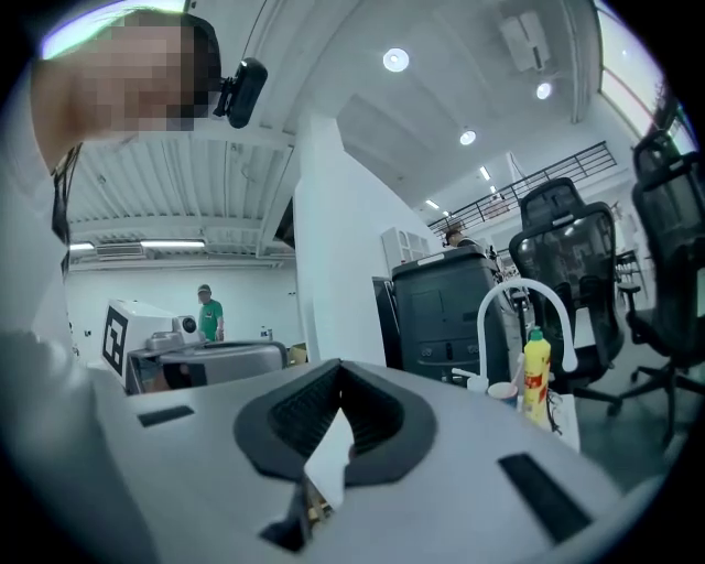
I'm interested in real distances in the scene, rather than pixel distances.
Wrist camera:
Going straight from the spot at (465, 359) to the spot at (451, 295) covers 0.31 metres.
The spot at (423, 209) sits 5.91 metres from the camera.
Between the spot at (412, 228) and the spot at (247, 198), the one that comes first in depth is the spot at (247, 198).
In the comparison between the spot at (216, 252) and the spot at (465, 359), the closer to the camera is the spot at (465, 359).
The estimated distance from the spot at (412, 228) to the spot at (247, 198) is 2.80 metres.
Of the spot at (285, 190) and the spot at (451, 295), the one with the larger depth is the spot at (285, 190).
The distance separating the spot at (216, 252) and the spot at (423, 209) is roughly 6.89 metres.
